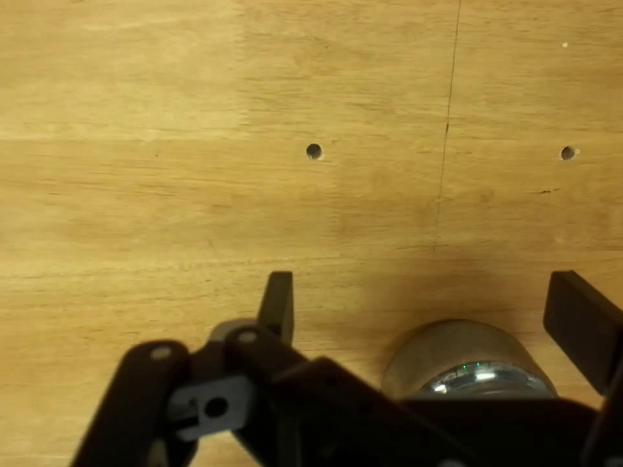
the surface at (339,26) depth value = 262 mm
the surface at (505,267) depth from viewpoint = 320 mm
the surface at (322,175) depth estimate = 293 mm
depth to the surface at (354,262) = 315 mm
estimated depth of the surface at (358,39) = 265 mm
